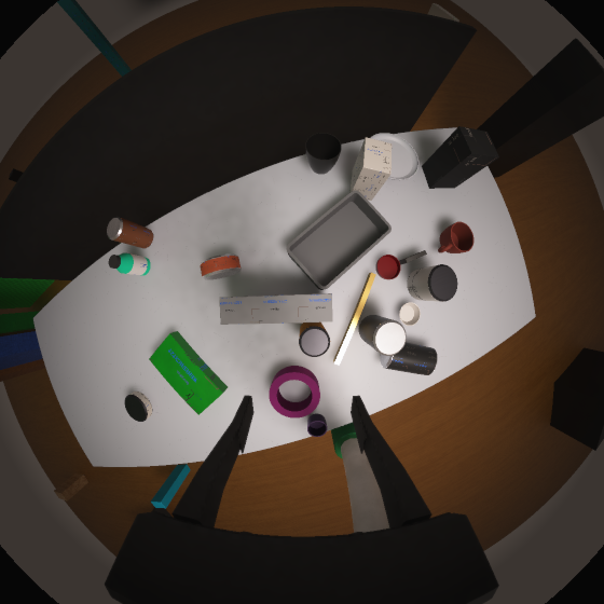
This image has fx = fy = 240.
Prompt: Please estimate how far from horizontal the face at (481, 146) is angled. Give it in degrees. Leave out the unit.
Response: 0

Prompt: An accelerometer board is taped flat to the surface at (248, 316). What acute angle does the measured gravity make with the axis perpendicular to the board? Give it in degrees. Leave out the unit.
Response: 0

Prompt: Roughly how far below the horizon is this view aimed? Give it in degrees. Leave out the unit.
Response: 88

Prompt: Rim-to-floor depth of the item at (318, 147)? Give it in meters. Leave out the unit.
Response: 0.086

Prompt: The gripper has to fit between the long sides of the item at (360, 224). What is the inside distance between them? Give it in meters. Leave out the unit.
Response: 0.105

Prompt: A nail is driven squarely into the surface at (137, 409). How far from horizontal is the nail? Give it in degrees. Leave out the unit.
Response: 89

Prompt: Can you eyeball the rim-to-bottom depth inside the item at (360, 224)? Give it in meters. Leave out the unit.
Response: 0.051

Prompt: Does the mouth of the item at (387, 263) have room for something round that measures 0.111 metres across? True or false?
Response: False.

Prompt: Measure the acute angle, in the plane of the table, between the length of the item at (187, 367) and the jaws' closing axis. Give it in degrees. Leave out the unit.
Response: 46

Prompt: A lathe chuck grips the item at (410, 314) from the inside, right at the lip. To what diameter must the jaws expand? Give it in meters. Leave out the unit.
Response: 0.051

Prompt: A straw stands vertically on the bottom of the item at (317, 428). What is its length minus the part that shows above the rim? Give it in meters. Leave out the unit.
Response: 0.033

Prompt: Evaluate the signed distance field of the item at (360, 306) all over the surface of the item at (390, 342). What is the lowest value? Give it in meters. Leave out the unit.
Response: 0.011

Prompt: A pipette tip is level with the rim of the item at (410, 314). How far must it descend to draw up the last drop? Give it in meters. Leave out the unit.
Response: 0.017

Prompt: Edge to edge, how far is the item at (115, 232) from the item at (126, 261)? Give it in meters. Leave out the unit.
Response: 0.022

